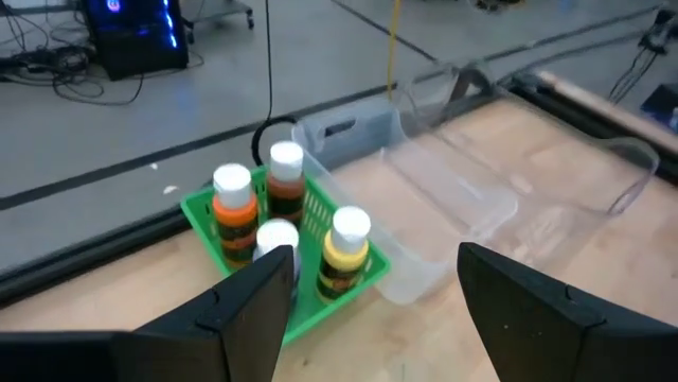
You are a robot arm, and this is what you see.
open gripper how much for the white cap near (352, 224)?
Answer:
Looks like 0.026 meters.
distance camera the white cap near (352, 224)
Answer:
Maybe 0.242 meters.
